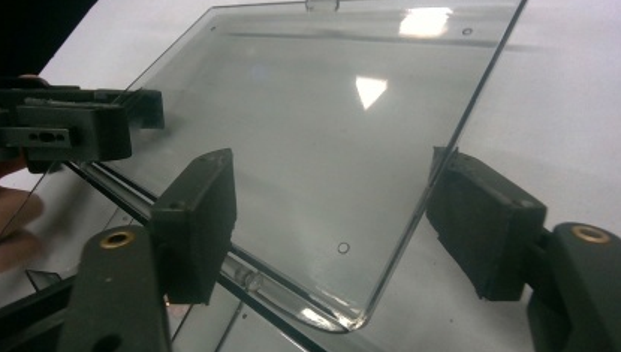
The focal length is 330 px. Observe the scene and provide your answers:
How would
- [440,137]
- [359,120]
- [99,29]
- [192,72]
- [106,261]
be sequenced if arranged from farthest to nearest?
1. [99,29]
2. [192,72]
3. [359,120]
4. [440,137]
5. [106,261]

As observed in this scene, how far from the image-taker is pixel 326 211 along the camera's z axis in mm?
135

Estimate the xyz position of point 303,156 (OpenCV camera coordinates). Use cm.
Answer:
(-0.3, -0.9, 15.4)

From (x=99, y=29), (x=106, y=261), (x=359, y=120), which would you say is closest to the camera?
(x=106, y=261)

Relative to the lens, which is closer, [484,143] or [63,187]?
[484,143]

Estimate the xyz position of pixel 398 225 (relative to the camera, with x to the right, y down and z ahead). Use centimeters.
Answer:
(3.2, 1.8, 11.9)

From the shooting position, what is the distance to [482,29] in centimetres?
13.9

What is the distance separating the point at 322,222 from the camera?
5.26 inches

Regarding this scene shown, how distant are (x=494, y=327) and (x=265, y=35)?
0.651ft

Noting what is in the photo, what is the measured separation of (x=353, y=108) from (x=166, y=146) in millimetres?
124

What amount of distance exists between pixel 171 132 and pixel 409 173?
0.156m

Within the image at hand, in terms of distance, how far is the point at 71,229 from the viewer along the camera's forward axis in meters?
0.214

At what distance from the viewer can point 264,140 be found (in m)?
0.170

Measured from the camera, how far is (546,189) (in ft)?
0.338

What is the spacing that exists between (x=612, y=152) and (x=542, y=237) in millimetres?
55

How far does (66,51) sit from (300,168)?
1.306 ft

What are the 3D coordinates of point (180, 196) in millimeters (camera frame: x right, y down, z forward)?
(-29, 5, 73)

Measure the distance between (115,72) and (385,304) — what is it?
0.307m

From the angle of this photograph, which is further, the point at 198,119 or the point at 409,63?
the point at 198,119

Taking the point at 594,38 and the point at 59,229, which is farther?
the point at 59,229

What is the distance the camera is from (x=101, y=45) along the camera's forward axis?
0.343 meters

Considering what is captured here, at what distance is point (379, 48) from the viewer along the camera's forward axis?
0.162 meters

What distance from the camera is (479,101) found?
0.413ft
